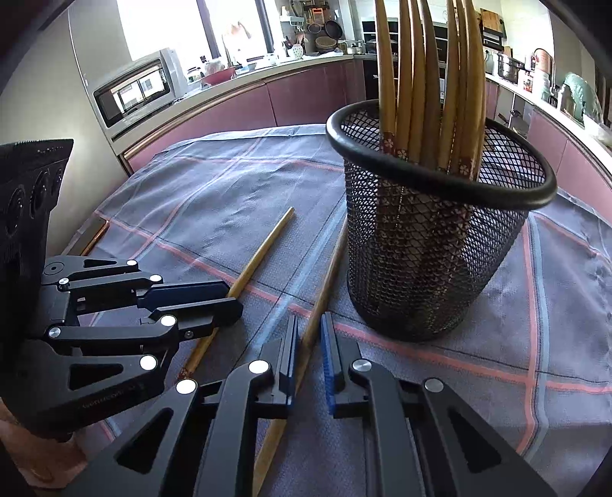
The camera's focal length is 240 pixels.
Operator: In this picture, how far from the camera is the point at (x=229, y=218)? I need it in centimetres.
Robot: Around 20.2 cm.
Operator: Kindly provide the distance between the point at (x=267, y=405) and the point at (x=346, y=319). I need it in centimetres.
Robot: I'd say 7.2 cm.
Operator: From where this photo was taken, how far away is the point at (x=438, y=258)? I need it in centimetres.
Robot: It's about 6.7 cm away.
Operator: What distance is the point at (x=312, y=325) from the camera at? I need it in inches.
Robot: Looks like 5.0 in.
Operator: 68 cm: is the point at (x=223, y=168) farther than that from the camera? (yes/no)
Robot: No.
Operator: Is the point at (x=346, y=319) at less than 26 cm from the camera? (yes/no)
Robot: Yes.
